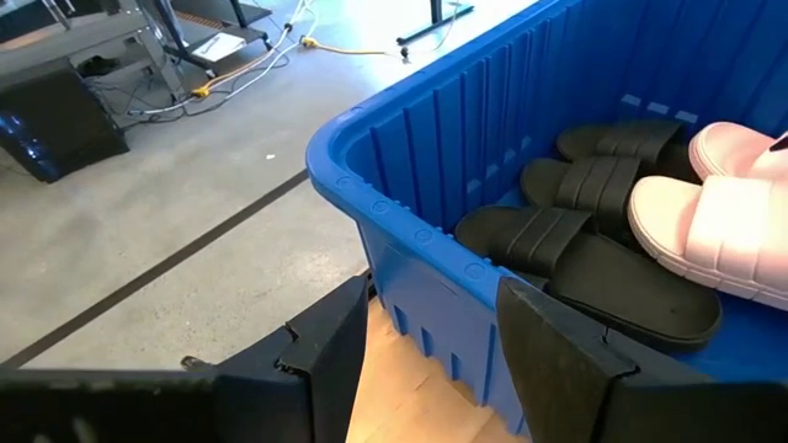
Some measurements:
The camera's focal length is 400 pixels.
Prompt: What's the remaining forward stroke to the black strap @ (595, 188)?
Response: 287 millimeters.

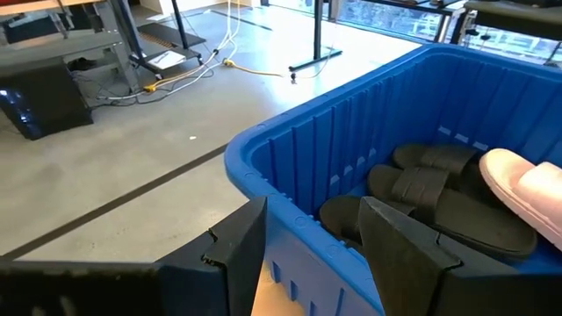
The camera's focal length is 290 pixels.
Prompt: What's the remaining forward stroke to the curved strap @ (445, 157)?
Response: 339 millimeters.

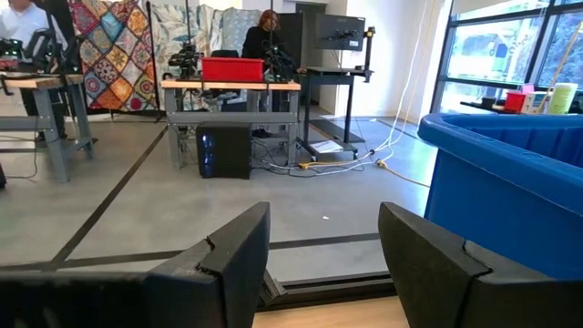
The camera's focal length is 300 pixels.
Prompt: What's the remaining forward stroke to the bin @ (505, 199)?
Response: 61 millimeters.

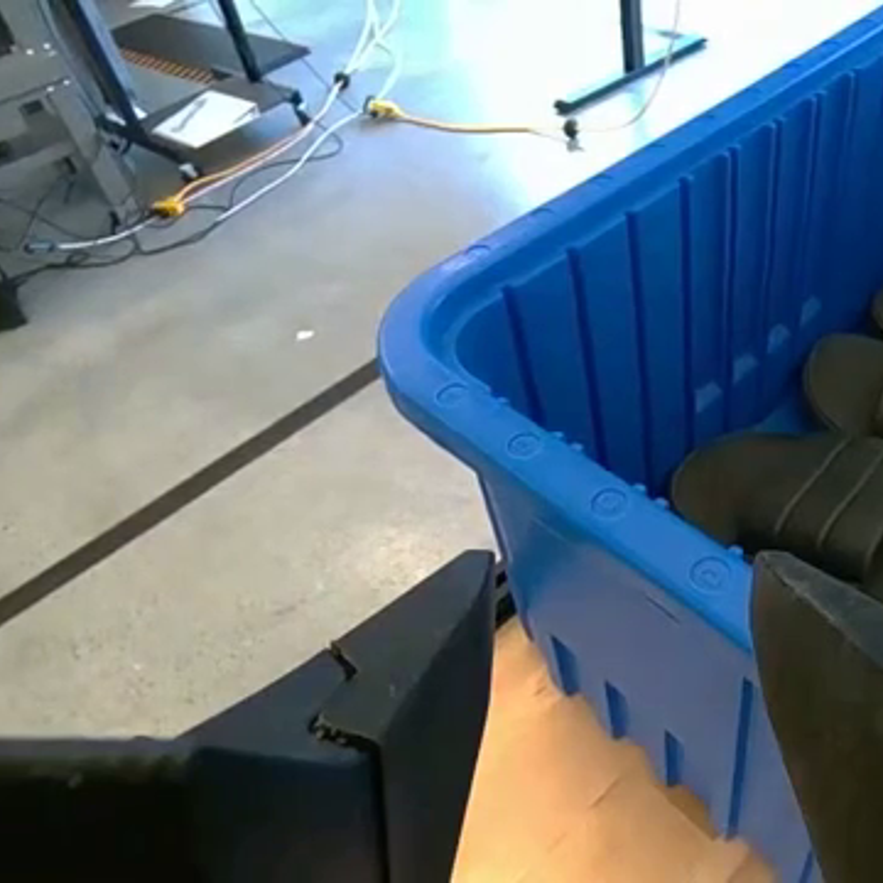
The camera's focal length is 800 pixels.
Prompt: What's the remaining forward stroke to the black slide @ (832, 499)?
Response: 229 millimeters.

